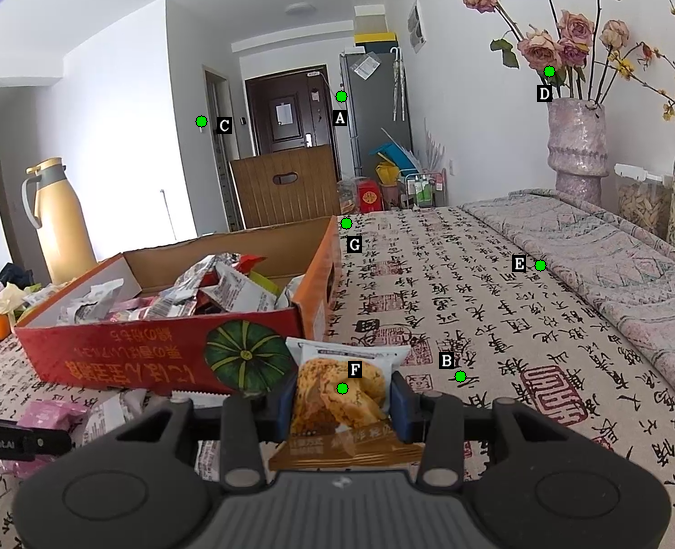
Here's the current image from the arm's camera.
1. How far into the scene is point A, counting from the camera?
426.0 centimetres
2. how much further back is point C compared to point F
283.4 centimetres
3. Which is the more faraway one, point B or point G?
point G
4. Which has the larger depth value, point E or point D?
point D
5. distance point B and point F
12.6 centimetres
